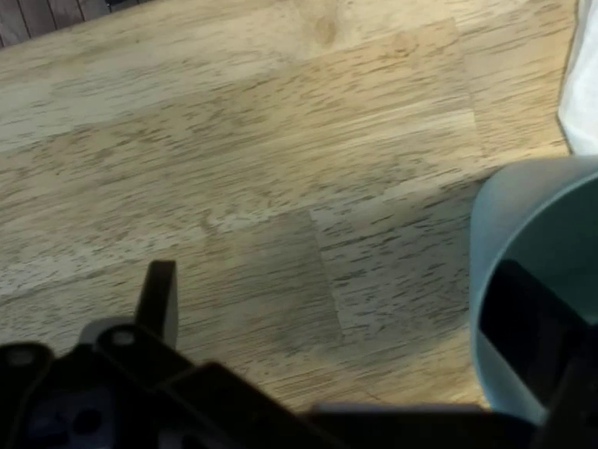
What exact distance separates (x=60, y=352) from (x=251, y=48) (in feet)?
0.56

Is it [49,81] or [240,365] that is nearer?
[49,81]

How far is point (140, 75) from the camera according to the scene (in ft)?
0.80

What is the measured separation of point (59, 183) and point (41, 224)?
2.2 cm

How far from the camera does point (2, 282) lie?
0.26m

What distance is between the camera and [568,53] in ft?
0.87

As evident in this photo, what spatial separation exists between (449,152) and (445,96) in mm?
25

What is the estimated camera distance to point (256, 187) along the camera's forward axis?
0.852 feet

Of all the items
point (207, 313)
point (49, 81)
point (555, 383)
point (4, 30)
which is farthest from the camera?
point (4, 30)

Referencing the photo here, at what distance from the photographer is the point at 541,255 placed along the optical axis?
270mm

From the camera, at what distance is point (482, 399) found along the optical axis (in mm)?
289

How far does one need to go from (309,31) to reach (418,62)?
0.05 meters

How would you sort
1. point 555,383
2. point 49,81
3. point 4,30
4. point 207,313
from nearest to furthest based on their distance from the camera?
point 555,383 → point 49,81 → point 207,313 → point 4,30

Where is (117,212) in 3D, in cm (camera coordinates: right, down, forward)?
(-8.4, -0.5, 25.5)

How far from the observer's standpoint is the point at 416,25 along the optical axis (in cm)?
25.5

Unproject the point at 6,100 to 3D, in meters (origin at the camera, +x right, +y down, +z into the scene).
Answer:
(-0.131, -0.056, 0.240)

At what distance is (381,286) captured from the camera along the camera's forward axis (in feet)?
0.90

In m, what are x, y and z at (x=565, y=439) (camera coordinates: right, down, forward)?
(0.036, 0.029, 0.084)

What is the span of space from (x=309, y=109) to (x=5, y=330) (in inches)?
7.01

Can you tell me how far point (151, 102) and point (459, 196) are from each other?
14.6 cm

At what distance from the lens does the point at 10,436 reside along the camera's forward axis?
8.3cm

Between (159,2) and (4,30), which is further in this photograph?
(4,30)

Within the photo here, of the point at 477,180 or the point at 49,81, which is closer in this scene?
the point at 49,81
